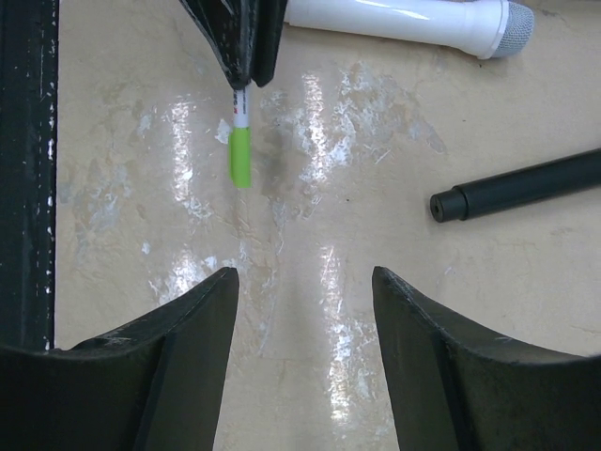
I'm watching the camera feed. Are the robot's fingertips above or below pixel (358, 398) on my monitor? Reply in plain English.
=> In the picture, the robot's fingertips are above pixel (358, 398).
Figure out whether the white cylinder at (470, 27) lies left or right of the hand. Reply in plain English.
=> My answer: right.
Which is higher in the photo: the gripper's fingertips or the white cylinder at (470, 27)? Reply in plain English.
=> In the photo, the white cylinder at (470, 27) appears higher than the gripper's fingertips.
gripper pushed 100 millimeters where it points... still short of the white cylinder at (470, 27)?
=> yes
